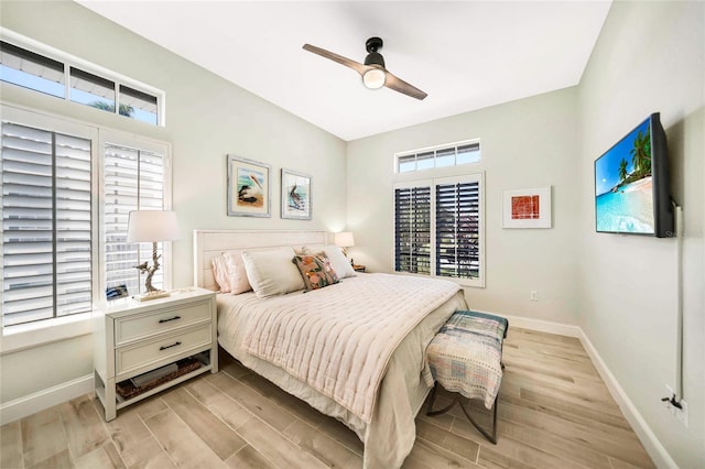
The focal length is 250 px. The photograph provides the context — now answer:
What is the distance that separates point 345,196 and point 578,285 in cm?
362

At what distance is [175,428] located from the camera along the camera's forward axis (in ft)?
5.35

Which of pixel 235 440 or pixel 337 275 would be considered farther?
pixel 337 275

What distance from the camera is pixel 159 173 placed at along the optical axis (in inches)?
93.4

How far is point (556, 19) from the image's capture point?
6.82ft

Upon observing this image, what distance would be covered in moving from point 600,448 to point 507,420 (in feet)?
1.53

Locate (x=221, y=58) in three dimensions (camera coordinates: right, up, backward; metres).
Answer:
(-1.33, 1.79, -2.58)

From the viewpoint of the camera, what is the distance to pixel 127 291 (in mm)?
2082

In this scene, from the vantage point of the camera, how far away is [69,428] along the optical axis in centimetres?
162

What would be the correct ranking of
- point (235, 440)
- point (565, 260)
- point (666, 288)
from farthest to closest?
point (565, 260), point (235, 440), point (666, 288)

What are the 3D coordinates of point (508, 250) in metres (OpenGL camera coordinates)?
(2.09, -0.21, -3.40)

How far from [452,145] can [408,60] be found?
1.64 metres

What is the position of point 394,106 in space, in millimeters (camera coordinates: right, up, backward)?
(589, 1781, -3521)

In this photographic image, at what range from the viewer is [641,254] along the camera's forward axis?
5.00 feet

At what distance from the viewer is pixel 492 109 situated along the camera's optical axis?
11.5 ft

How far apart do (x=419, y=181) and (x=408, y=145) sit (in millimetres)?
641

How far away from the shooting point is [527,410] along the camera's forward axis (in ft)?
5.93

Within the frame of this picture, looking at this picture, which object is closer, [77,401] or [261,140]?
[77,401]

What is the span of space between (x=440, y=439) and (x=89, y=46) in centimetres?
382

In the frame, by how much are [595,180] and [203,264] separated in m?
3.72

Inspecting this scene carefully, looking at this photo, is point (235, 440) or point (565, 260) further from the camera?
point (565, 260)

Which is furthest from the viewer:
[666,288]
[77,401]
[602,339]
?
[602,339]

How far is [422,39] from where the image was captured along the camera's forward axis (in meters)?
2.29
